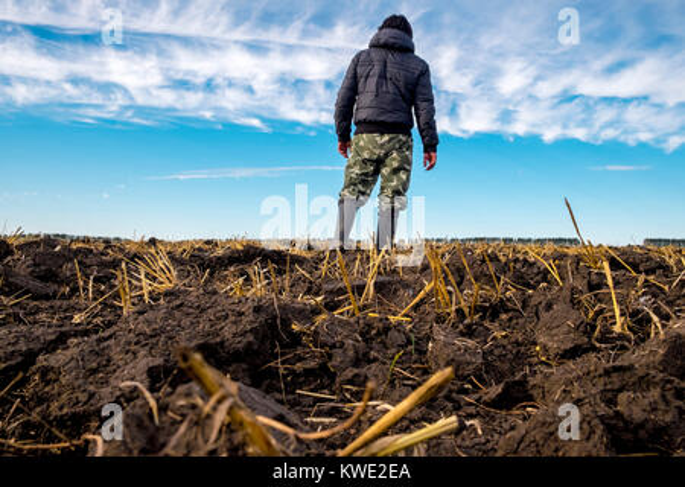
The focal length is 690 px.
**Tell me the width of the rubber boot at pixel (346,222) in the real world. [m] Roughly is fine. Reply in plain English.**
About 0.1 m, judging by the image.

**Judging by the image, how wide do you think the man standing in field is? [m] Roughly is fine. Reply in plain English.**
That'd be about 0.7 m.

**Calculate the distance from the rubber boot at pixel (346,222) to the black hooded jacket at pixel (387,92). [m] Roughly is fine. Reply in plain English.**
Around 1.0 m, point to point.

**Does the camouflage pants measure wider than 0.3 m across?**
Yes

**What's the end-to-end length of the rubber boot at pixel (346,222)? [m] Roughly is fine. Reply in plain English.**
I'd put the rubber boot at pixel (346,222) at 0.4 m.

